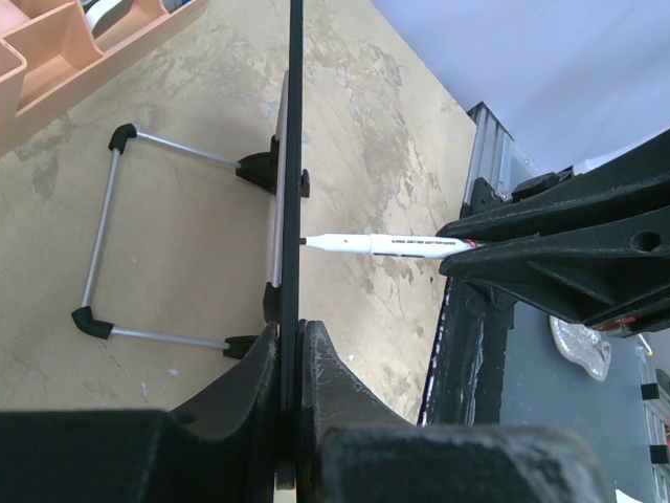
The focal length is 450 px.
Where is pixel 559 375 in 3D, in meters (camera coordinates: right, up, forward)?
(0.313, -0.173, 0.630)

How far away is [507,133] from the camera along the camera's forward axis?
831 mm

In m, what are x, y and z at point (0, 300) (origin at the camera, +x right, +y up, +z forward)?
(-0.192, -0.028, 0.250)

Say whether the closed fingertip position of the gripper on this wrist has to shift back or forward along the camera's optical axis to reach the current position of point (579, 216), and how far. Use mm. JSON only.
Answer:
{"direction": "forward", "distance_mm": 48}

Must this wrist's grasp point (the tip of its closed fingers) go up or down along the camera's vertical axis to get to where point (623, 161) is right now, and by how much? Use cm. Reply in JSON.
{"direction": "up", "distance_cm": 6.4}

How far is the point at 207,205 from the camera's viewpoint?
0.365m

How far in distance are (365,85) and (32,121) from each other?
0.410m

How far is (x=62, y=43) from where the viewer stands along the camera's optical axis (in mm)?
299

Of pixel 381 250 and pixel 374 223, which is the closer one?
pixel 381 250

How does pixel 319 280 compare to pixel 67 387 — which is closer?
pixel 67 387

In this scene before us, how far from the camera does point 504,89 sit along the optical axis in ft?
2.542

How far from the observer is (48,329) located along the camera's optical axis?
260mm

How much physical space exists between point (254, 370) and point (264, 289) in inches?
10.94

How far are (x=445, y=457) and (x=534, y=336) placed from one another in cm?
65.5

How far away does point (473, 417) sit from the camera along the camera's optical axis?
0.476m

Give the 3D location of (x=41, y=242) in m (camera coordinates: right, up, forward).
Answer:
(-0.184, 0.006, 0.274)

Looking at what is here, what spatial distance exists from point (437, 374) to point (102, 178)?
36.1 centimetres

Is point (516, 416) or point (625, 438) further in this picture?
point (625, 438)

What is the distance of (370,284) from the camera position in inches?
17.99

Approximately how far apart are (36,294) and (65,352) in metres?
0.039

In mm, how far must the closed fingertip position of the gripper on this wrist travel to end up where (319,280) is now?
268

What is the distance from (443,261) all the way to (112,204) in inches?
9.21

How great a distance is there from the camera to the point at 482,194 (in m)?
0.675

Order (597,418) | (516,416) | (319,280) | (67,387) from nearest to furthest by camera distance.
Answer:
1. (67,387)
2. (319,280)
3. (516,416)
4. (597,418)

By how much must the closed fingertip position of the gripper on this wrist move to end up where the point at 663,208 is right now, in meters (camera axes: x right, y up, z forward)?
(0.137, 0.043, 0.026)

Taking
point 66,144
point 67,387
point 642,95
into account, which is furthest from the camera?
point 642,95

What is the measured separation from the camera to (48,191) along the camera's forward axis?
0.944 feet
